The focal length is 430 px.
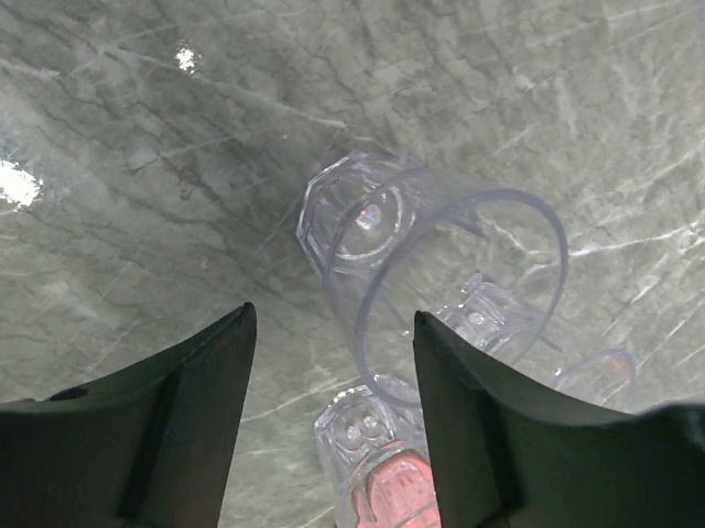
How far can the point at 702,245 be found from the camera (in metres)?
0.365

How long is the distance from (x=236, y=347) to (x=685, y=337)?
0.491m

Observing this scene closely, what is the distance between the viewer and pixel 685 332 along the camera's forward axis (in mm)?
432

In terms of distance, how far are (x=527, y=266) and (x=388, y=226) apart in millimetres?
115

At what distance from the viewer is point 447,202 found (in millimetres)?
233

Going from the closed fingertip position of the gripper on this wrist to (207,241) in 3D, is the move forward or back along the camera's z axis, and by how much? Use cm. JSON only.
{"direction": "forward", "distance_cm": 3.9}

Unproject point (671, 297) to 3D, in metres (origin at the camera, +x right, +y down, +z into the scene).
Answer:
(0.289, 0.028, 0.385)

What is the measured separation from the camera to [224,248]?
0.633 feet

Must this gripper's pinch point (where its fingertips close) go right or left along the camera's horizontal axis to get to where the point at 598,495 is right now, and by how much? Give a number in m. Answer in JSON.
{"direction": "right", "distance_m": 0.031}

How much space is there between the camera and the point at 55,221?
0.529 feet

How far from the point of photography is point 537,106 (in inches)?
8.93

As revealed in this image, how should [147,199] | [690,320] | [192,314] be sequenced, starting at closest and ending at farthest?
[147,199] < [192,314] < [690,320]

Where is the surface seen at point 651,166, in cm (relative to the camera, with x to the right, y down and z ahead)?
(20.3, -6.8, 28.8)

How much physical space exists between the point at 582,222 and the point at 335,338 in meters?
0.182

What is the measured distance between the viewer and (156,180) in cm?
16.9

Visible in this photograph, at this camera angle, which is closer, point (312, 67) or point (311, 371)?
point (312, 67)

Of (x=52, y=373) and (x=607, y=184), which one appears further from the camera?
(x=607, y=184)

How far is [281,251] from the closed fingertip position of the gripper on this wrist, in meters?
0.067

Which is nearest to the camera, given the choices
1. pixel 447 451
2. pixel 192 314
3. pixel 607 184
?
pixel 447 451

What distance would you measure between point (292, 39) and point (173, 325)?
13.4cm

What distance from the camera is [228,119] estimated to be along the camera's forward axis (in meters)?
0.169

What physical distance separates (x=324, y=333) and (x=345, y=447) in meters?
0.101

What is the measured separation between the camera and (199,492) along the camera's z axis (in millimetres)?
96

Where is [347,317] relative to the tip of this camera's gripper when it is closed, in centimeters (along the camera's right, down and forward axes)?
(0.4, 1.0, 9.1)

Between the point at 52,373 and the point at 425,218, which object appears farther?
the point at 425,218

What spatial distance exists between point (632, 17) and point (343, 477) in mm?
333

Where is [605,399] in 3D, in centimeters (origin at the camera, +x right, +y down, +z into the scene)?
(25.4, 13.3, 42.7)
